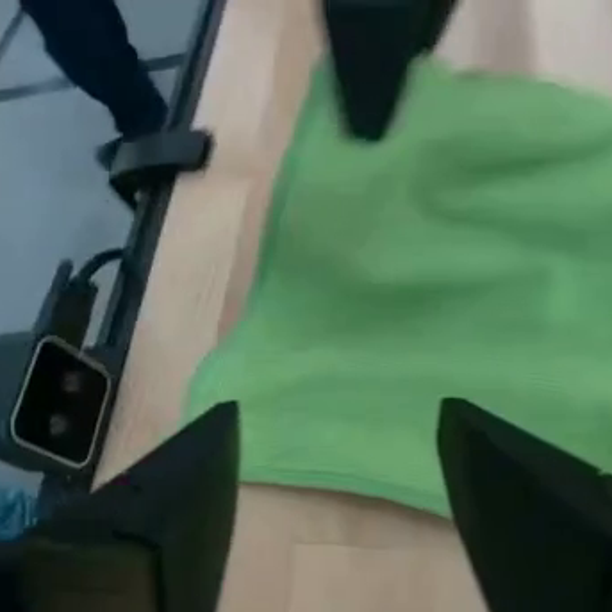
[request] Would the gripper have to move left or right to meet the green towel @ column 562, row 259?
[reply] right
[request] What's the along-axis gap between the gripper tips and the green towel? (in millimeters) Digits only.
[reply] 123
